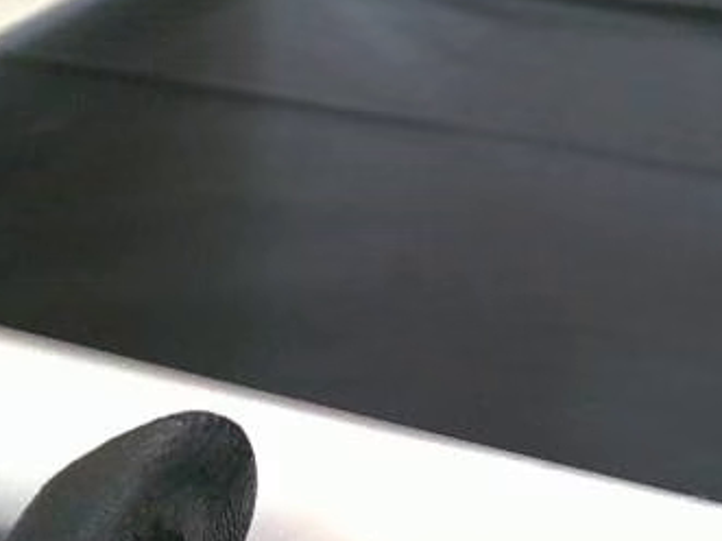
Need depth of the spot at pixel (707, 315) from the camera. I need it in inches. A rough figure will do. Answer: Approx. 9 inches
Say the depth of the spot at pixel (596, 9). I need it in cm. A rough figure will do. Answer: Approx. 49 centimetres
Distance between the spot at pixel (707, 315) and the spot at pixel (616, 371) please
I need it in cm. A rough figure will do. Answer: Approx. 4 centimetres
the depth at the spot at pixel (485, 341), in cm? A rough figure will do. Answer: Approx. 22 centimetres
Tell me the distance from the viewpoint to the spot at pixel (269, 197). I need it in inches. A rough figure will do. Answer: Approx. 11 inches
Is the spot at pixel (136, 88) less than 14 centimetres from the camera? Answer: No
